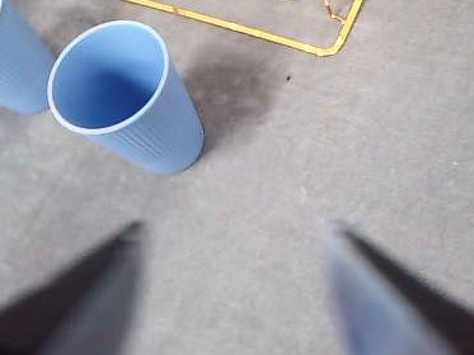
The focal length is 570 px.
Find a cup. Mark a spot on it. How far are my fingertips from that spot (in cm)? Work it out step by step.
Where the fingertips would meet: at (244, 234), depth ≈ 13.4 cm
Cup: at (117, 93), depth ≈ 41.9 cm
Forward = object depth − fingertip depth = 41.9 − 13.4 = 28.5 cm
Right of the fingertips ≈ -9.3 cm
Down from the fingertips ≈ -4.8 cm
Distance = √(forward² + right² + down²) = √(28.5² + (-9.3)² + (-4.8)²) = 30.4 cm
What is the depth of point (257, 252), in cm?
39.8
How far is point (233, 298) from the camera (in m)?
0.389
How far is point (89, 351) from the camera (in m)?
0.092
